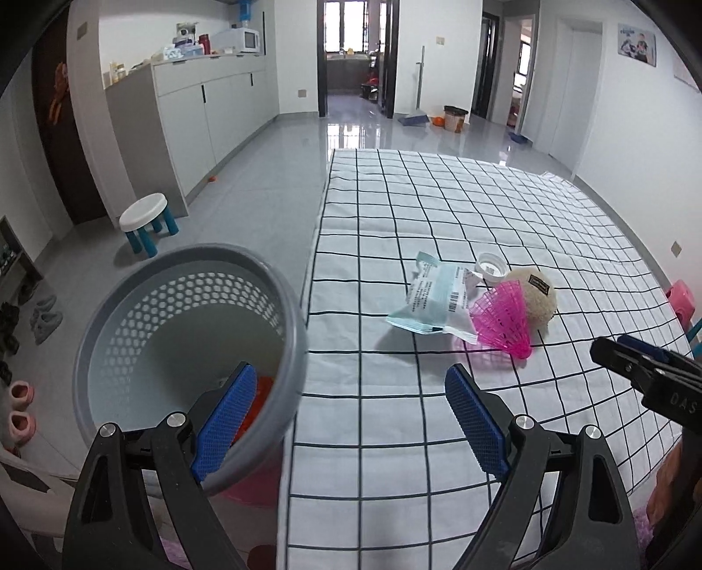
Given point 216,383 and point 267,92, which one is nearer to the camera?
point 216,383

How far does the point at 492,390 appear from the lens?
7.56 inches

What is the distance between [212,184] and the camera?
1402 mm

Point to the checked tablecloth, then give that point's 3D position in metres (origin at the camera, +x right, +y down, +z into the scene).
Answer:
[395, 438], at (0.031, 0.103, 0.170)

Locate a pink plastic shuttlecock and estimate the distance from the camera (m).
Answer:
[504, 322], 0.194 m

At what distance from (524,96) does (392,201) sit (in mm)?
3916

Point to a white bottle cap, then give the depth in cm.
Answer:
(491,266), 28.9 cm

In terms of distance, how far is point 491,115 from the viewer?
3.253 m

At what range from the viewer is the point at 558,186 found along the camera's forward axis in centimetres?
51.5

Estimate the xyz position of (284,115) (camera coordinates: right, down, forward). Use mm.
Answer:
(-763, -2003, 2488)

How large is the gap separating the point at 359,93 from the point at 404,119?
7.151ft

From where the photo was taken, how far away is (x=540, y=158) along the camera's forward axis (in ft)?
7.356

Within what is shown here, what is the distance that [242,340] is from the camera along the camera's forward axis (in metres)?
0.365

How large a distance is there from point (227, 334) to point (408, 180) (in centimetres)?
38.2

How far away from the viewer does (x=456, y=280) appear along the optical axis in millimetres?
222

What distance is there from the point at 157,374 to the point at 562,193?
90.1cm

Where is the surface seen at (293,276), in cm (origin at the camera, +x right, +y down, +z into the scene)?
(-20.0, -5.9, 91.3)

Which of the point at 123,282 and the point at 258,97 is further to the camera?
the point at 258,97

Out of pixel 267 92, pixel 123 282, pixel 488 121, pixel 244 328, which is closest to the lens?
pixel 123 282

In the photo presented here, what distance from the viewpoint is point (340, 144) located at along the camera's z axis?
1.861 metres

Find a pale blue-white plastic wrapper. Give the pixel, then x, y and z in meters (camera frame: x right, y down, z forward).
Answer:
(432,302), at (0.065, 0.007, 0.209)

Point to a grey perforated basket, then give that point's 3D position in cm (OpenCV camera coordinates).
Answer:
(131, 316), at (-27.5, 2.9, 25.2)

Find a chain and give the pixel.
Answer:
(535, 298)
